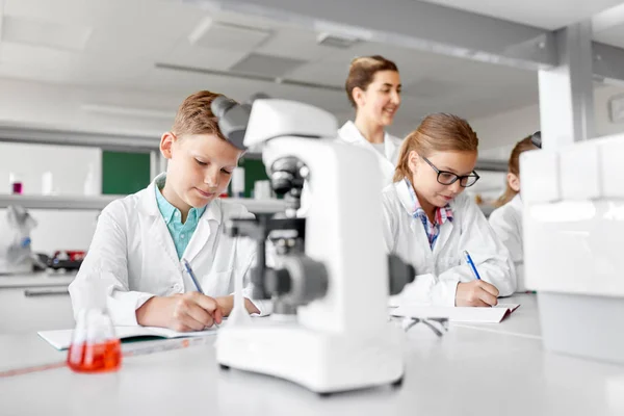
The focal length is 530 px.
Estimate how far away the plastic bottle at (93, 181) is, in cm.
316.2
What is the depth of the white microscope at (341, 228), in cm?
53.9
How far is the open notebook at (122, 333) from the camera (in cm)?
88.3
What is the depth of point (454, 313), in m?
1.078
